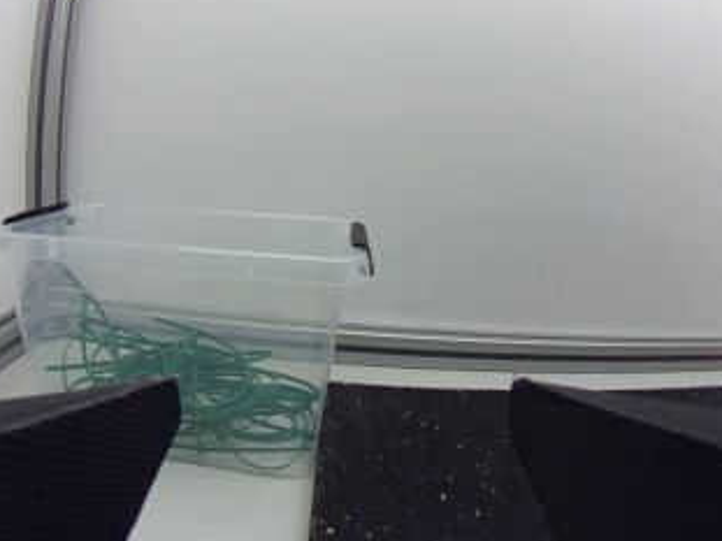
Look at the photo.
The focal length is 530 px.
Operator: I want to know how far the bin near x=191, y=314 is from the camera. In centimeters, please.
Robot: 33.2 centimeters
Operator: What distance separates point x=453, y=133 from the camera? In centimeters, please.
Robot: 59.8 centimeters
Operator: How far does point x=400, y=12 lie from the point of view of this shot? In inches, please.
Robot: 22.1 inches
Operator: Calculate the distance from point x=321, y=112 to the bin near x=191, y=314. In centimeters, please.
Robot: 33.9 centimeters
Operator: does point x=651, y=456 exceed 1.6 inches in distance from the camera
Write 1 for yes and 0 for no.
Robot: 1
